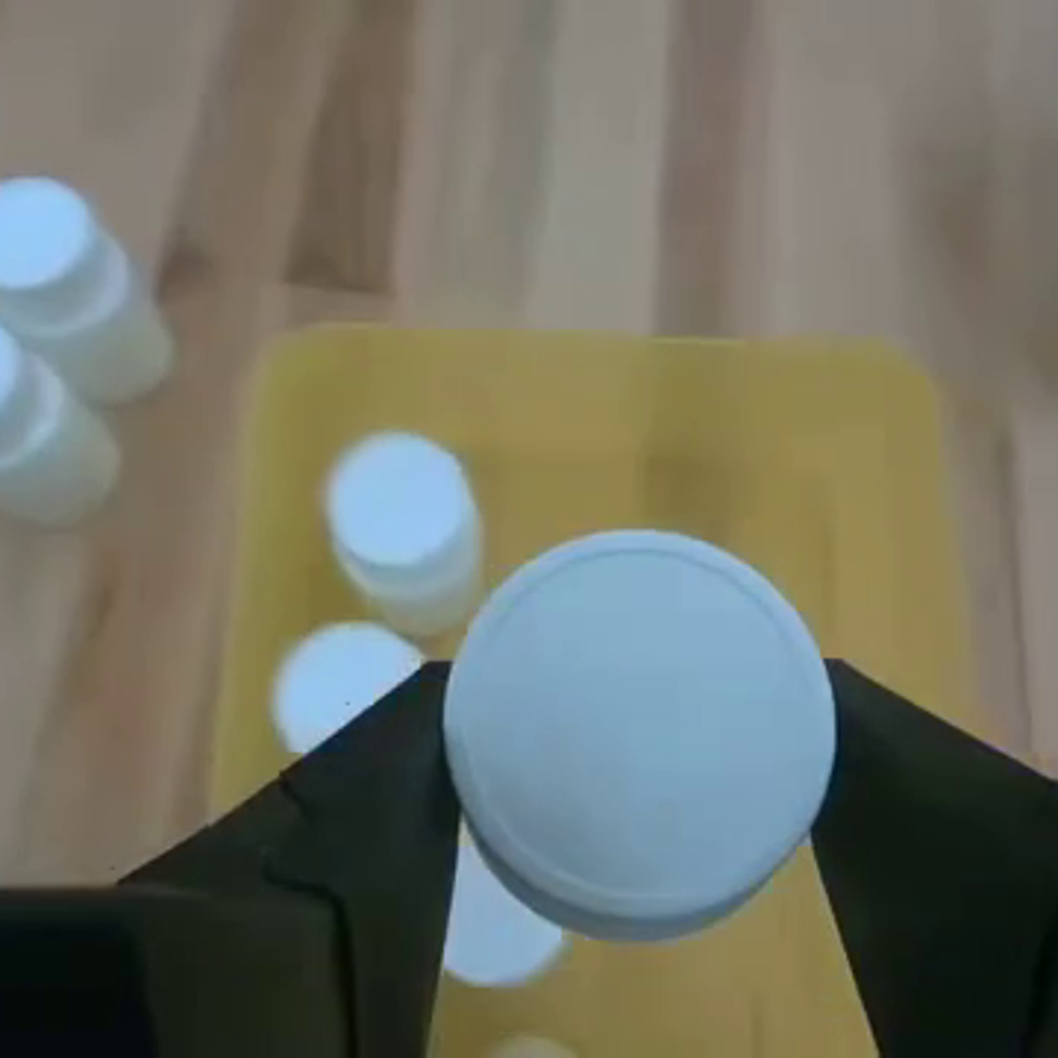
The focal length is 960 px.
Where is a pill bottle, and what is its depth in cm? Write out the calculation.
Position in the image: (639, 730)
Edges: (640, 530), (640, 941)
Apparent span = 941 − 530 = 411 px
Actual span ≈ 3.7 cm
Depth = focal length × actual span / apparent span = 960 × 3.7 / 411 = 8.6 cm
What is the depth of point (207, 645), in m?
0.298
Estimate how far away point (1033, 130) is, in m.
0.383
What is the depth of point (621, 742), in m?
0.085
